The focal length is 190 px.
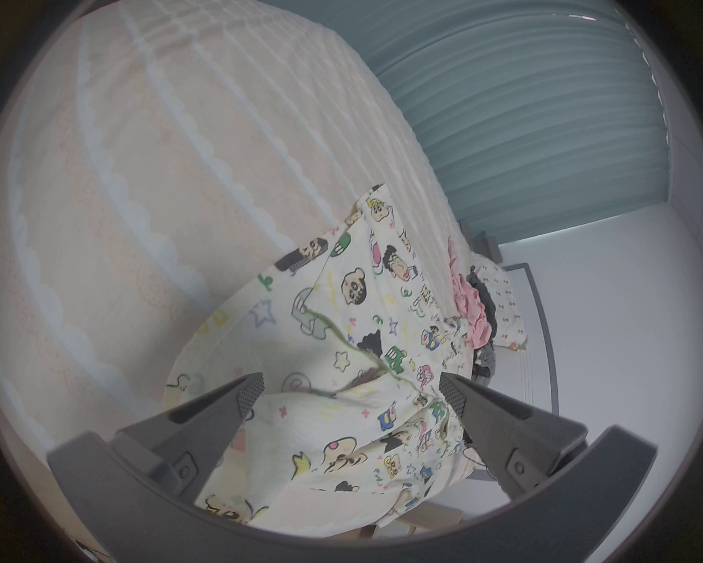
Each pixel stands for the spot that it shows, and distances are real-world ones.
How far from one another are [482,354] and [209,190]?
103.1 centimetres

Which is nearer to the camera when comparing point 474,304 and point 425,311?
point 425,311

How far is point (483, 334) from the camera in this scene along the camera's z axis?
615mm

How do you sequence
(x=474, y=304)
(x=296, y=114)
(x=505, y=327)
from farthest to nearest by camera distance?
1. (x=505, y=327)
2. (x=474, y=304)
3. (x=296, y=114)

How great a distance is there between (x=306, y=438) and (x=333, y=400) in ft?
0.12

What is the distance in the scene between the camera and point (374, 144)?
14.66 inches

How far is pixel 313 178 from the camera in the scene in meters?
0.20

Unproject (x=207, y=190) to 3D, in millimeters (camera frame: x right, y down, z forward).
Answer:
(-107, -68, 113)

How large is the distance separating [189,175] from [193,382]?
0.465 feet

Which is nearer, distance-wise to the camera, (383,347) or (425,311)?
(383,347)

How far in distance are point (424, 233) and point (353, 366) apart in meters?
0.42

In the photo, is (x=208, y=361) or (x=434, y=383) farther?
(x=434, y=383)

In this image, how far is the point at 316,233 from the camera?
18.9 centimetres

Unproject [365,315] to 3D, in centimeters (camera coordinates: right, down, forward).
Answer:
(1.6, 3.8, 21.7)

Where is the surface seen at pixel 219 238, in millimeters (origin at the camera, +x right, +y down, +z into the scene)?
(-93, -31, 116)

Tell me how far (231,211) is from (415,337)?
11.74 inches

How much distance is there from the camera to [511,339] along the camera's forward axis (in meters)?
0.89

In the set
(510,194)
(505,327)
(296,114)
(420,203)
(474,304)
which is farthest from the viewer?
(510,194)

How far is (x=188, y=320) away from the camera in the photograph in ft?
0.30

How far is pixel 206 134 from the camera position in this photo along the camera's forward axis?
0.366 feet

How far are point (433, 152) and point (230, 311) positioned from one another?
152.6cm

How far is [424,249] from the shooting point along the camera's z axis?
17.61 inches

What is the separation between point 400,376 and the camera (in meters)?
0.24
